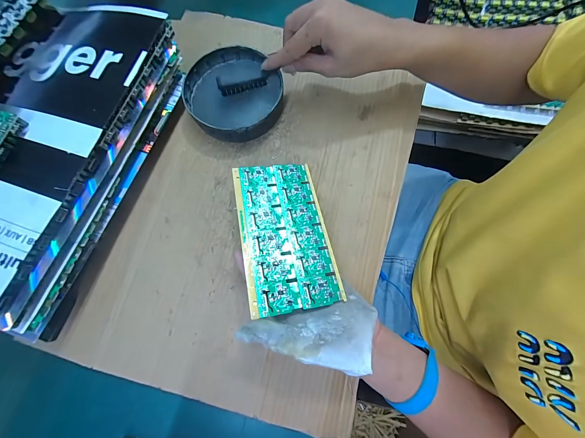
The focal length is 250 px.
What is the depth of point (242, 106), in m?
0.332
